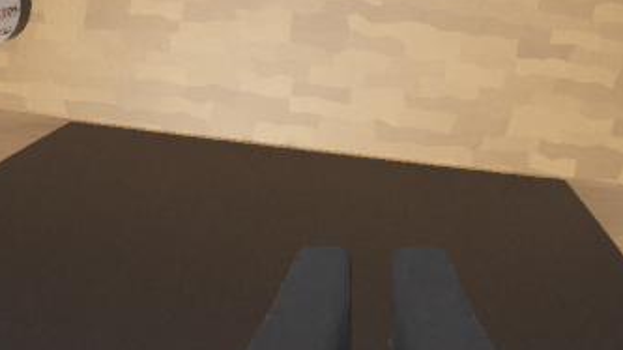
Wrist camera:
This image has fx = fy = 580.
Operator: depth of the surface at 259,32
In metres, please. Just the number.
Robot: 0.365
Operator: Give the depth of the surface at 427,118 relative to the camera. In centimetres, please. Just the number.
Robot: 37.2
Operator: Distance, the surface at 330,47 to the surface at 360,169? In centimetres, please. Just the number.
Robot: 89.0
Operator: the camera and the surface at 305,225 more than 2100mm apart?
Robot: no
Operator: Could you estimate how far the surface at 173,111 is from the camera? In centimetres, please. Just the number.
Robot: 39.1
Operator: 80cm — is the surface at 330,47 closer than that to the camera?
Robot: yes
